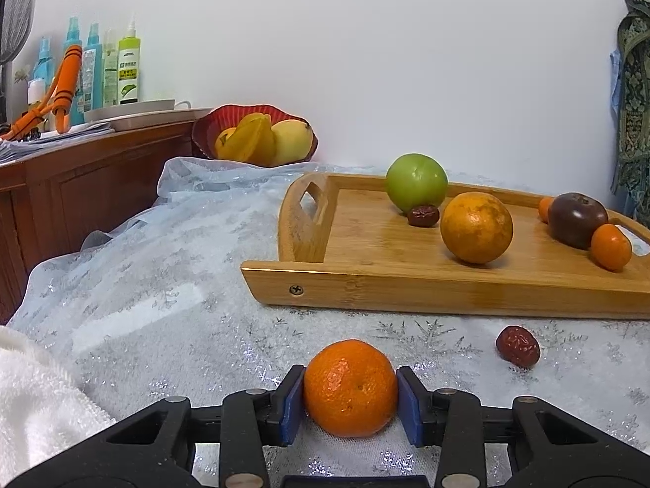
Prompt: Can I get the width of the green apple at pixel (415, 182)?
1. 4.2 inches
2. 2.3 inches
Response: 2

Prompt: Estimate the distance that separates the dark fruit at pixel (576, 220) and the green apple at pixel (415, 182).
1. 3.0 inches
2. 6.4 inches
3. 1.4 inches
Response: 2

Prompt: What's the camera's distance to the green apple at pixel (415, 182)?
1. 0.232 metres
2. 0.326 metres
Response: 2

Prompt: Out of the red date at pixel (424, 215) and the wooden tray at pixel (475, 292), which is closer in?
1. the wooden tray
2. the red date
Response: 1

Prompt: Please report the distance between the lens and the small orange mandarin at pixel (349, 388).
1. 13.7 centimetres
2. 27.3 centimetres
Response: 1

